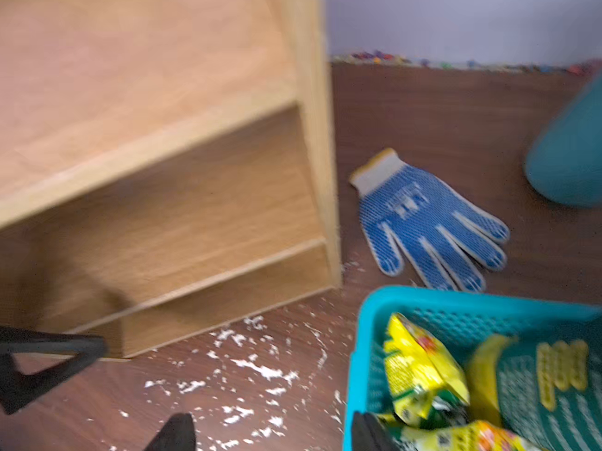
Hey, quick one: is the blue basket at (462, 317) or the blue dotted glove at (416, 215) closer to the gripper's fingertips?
blue basket
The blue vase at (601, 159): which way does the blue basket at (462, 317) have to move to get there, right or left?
right
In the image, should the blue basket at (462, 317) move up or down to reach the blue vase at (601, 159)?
up
